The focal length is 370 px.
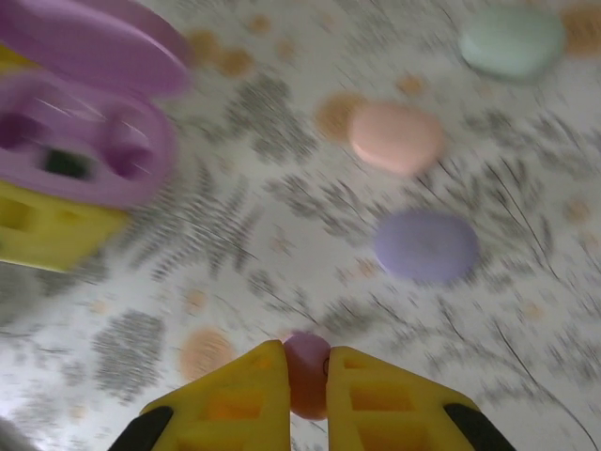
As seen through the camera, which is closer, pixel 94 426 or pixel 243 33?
pixel 94 426

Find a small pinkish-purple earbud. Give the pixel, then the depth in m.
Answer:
(304, 349), 0.088 m

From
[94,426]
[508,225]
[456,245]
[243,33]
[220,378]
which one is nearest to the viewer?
[220,378]

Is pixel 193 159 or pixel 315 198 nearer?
pixel 315 198

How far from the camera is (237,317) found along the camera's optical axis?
248mm

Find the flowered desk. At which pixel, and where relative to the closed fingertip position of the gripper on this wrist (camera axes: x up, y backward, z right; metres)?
(235, 235), offset (0.028, -0.169, -0.050)

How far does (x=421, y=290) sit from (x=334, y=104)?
0.15 meters

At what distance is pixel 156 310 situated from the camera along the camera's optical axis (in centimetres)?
26.0

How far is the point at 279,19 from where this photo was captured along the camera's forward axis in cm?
30.2

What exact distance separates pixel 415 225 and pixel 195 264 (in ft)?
0.50

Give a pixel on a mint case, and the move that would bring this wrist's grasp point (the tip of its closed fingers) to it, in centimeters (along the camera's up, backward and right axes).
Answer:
(512, 42), offset (15.1, -13.6, 13.1)

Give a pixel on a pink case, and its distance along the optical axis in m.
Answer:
[70,141], 0.113 m

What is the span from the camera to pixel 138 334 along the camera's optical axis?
259 millimetres

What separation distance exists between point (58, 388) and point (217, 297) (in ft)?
0.44

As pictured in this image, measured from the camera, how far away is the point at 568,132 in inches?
9.20

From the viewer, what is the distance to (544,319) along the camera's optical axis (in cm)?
21.1

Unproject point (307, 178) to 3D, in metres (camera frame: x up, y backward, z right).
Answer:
(0.033, -0.262, 0.003)

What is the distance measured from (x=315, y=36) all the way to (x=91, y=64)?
0.21 meters

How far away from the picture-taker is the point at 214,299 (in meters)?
0.25

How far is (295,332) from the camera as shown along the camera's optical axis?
0.780ft

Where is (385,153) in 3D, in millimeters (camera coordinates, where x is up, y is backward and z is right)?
(45, -229, 51)

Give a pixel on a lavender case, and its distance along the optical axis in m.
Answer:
(425, 246), 0.208 m
